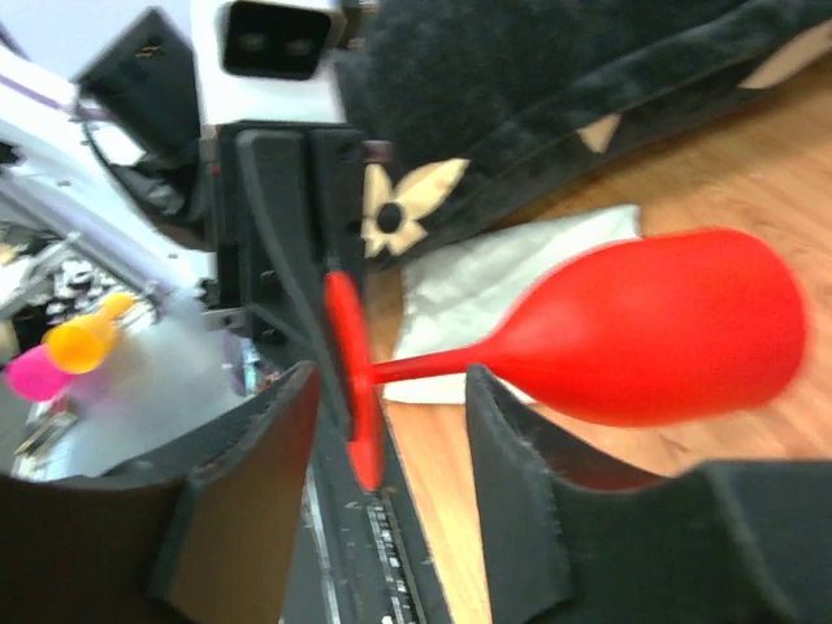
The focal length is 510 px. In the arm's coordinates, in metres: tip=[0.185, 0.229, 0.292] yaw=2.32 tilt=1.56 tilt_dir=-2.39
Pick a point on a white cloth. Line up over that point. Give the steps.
White cloth: pixel (463, 286)
Where the gripper would land: (587, 571)
Error right in the picture: about -0.064 m
Error up in the picture: about 0.271 m
Picture right, in the arm's axes = (cos(yaw), sin(yaw)) = (cos(2.32), sin(2.32)) = (-0.681, 0.732)
Picture up, in the arm's axes = (-sin(yaw), cos(yaw)) = (-0.732, -0.681)
Move = error right * picture right + error up * picture up = -0.064 * (-0.681, 0.732) + 0.271 * (-0.732, -0.681) = (-0.155, -0.231) m
Goal = tip + move = (0.185, 0.229) + (-0.155, -0.231) = (0.030, -0.002) m
Length of the move = sqrt((-0.155)^2 + (-0.231)^2) = 0.278 m
Lined up before the move (within 0.02 m)? 0.278 >= 0.02, so no
